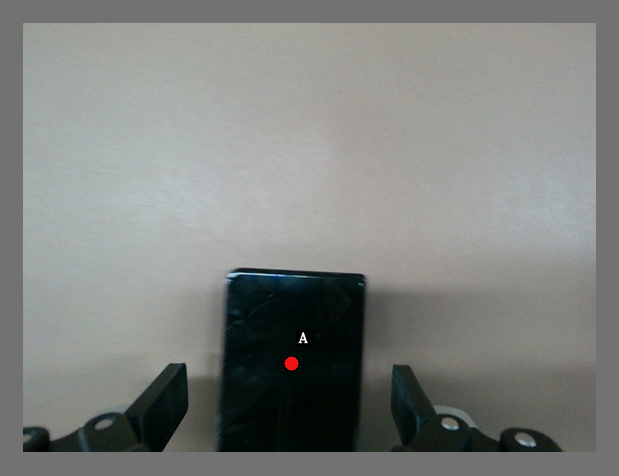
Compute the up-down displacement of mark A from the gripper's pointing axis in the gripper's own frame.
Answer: Move 0.2 in up.
